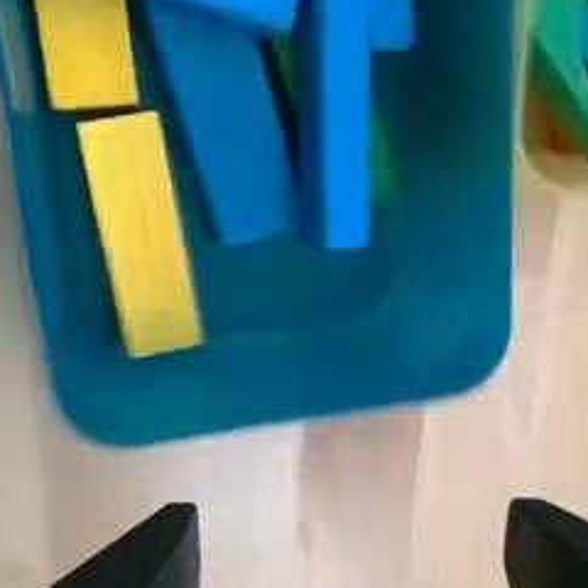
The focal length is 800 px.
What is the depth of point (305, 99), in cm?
22.8
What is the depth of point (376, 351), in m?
0.249
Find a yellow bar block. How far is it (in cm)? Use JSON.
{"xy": [128, 177], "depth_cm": 23.5}
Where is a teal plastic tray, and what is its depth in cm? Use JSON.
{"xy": [346, 329], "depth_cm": 26.6}
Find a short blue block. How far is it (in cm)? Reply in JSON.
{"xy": [209, 50], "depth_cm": 22.6}
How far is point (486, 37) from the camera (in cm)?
20.7
